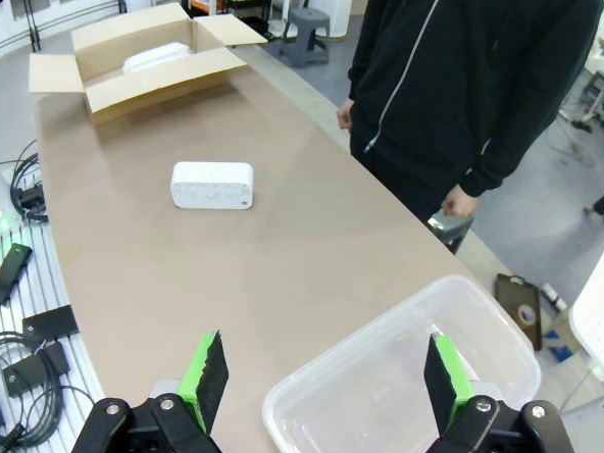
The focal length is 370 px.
Please tell me the depth of the bare clock at <212, 186> as seen from the camera.
A: 34.0 cm
B: 100.0 cm
C: 58.4 cm
C
Say the depth of point <438, 155>.
A: 44.3 cm
B: 74.5 cm
C: 125.1 cm
D: 26.4 cm
B
What distance separates the bare clock at <212, 186> from point <560, 159>?
A: 221.4 cm
B: 314.1 cm
B
between the tub at <467, 319> and point <8, 217> which is further from camera
A: point <8, 217>
B: the tub at <467, 319>
A
Estimate the camera's range to point <593, 144>.
A: 294.1 cm
B: 577.6 cm
C: 1134.3 cm
A
Identify whichever of point <462, 8> and point <48, 67> lies farther from the camera.
A: point <462, 8>
B: point <48, 67>
B
